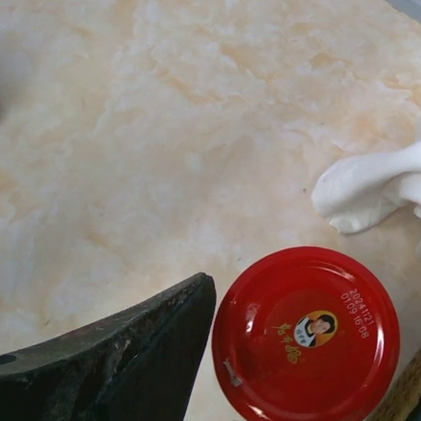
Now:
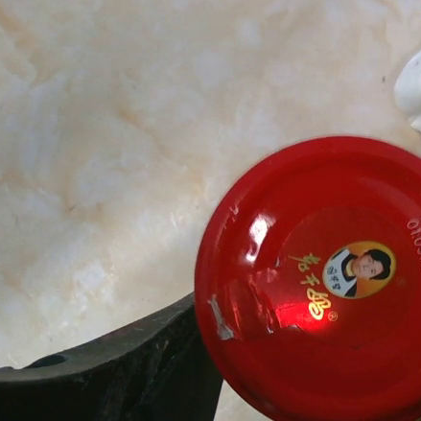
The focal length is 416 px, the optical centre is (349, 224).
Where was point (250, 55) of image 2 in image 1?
[197, 181]
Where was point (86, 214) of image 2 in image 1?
[61, 326]
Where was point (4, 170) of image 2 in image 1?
out of view
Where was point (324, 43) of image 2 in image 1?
[255, 167]
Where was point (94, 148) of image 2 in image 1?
[67, 268]
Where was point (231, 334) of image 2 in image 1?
moved
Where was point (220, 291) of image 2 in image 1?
moved
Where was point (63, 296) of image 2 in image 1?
hidden
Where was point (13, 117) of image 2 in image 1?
out of view
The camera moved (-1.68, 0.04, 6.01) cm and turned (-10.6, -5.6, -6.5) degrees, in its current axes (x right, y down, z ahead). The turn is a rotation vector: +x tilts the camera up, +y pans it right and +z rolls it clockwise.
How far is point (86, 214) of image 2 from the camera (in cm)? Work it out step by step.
Match in image 1: (61, 326)
Lens distortion: too large to triangulate
Estimated depth ≈ 22.8 cm
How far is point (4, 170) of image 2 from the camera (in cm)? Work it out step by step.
Match in image 1: out of view, so can't triangulate
Estimated depth ≈ 23.1 cm
